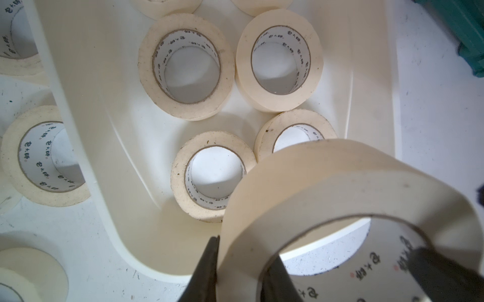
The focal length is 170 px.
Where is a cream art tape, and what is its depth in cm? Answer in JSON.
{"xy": [180, 30], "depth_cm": 19.8}
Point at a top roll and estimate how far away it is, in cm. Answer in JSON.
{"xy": [279, 26], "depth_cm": 21.2}
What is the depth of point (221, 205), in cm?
23.1
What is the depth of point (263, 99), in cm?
21.7
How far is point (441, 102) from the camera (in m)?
0.287
